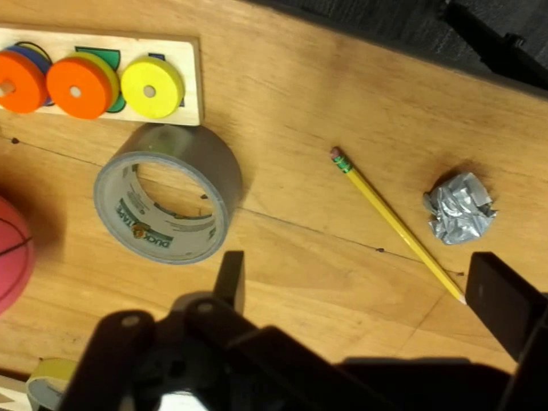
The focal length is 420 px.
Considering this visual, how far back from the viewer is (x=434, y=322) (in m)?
0.371

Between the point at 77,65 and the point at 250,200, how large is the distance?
0.472ft

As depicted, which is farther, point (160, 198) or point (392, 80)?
point (160, 198)

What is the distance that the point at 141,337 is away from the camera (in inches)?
4.02

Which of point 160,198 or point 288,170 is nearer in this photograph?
point 288,170

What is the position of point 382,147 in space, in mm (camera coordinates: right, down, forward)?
(72, -38, 278)

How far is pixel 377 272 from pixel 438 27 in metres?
0.912

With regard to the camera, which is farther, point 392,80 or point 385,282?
point 385,282

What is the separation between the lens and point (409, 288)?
351mm

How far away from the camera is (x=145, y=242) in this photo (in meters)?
0.302

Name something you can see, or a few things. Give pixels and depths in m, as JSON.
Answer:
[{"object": "grey tape roll", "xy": [168, 194], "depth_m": 0.326}, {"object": "pencil", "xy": [397, 222], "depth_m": 0.305}]

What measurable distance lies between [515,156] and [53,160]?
1.078ft

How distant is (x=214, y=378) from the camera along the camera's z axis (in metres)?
0.117

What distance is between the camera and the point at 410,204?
302 millimetres

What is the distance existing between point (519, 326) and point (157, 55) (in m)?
0.227

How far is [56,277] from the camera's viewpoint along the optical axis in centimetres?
40.4

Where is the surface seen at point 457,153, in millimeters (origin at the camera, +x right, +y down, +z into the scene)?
(120, -34, 273)

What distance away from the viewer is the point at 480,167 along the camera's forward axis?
0.277 m
